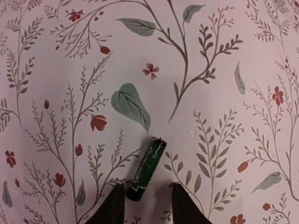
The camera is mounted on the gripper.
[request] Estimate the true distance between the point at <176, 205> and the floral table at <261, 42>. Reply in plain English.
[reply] Estimated: 13.9 cm.
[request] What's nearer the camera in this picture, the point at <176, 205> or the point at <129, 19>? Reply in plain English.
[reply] That would be the point at <176, 205>.
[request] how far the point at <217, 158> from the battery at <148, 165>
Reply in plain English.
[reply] ~4.6 cm
